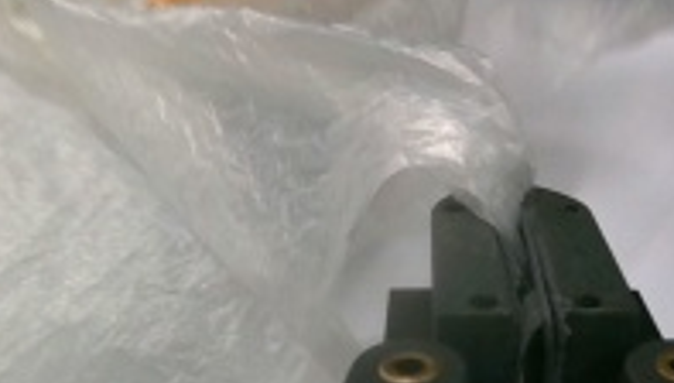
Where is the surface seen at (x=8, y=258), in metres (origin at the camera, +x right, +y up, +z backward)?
(-0.071, -0.015, -0.173)

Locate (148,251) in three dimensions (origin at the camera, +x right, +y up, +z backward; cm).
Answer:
(-4.1, -1.3, -17.1)

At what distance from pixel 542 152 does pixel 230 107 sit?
0.921 feet

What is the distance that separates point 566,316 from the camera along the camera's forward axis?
76 millimetres

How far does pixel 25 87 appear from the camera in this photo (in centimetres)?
18.5

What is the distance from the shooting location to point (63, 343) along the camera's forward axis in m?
0.169

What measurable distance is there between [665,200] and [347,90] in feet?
0.894

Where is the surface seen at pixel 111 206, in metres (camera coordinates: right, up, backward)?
(-0.050, -0.004, -0.174)

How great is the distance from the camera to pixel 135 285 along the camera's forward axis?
0.556 ft

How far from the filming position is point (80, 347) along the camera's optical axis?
16.9 centimetres

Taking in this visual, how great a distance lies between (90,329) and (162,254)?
0.022 m

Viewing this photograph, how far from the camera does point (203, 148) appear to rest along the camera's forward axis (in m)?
0.164

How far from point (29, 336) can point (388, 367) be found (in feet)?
0.399

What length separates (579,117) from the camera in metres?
0.433

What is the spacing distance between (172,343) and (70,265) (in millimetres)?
29

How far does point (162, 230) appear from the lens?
0.171 m

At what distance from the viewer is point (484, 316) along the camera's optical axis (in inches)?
3.06
